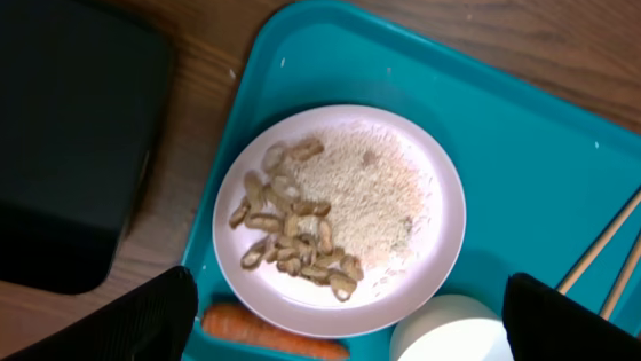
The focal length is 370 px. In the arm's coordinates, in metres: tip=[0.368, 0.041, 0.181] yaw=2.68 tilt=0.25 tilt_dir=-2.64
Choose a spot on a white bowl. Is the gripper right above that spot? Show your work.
White bowl: pixel (453, 330)
Spot straight below the gripper: (314, 140)
Gap right in the image ≈ 0.101 m
Gap up in the image ≈ -0.140 m
Image right, in the arm's axes = (cos(yaw), sin(yaw)) = (cos(2.68), sin(2.68)) = (-0.895, 0.445)
Image up, in the arm's axes = (-sin(yaw), cos(yaw)) = (-0.445, -0.895)
Move = gap right × image right + gap up × image up = 0.101 × (-0.895, 0.445) + (-0.140) × (-0.445, -0.895) = (-0.028, 0.170) m
Target = tip + move = (0.368, 0.041) + (-0.028, 0.170) = (0.340, 0.211) m
Distance to move = √((-0.028)² + 0.170²) = 0.172 m
Lined up (within 0.02 m)? 0.172 ≥ 0.02, so no
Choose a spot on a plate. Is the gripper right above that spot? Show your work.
Plate: pixel (298, 305)
Spot straight below the gripper: (314, 140)
Gap right in the image ≈ -0.015 m
Gap up in the image ≈ -0.135 m
Image right, in the arm's axes = (cos(yaw), sin(yaw)) = (cos(2.68), sin(2.68)) = (-0.895, 0.445)
Image up, in the arm's axes = (-sin(yaw), cos(yaw)) = (-0.445, -0.895)
Move = gap right × image right + gap up × image up = -0.015 × (-0.895, 0.445) + (-0.135) × (-0.445, -0.895) = (0.074, 0.114) m
Target = tip + move = (0.368, 0.041) + (0.074, 0.114) = (0.442, 0.155) m
Distance to move = √(0.074² + 0.114²) = 0.136 m
Lined up (within 0.02 m)? 0.136 ≥ 0.02, so no
